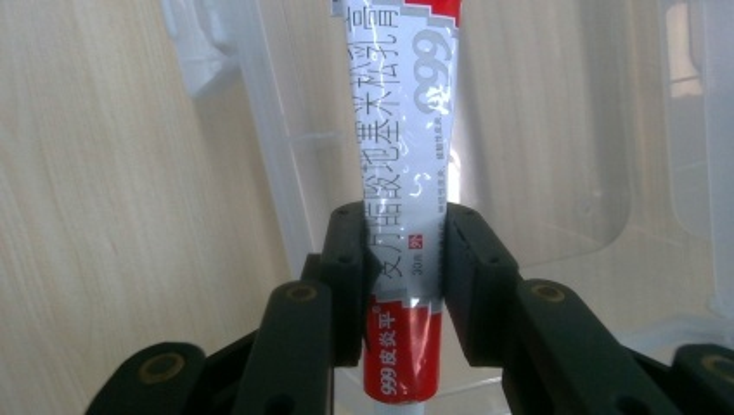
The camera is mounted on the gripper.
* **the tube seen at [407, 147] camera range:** 8.6 centimeters.
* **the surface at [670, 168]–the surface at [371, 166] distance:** 23.3 centimeters.
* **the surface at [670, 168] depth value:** 22.8 centimeters.
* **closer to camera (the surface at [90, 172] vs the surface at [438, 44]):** The surface at [438, 44].
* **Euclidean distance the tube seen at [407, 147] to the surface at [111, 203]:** 19.3 centimeters.
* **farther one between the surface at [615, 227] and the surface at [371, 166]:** The surface at [615, 227].
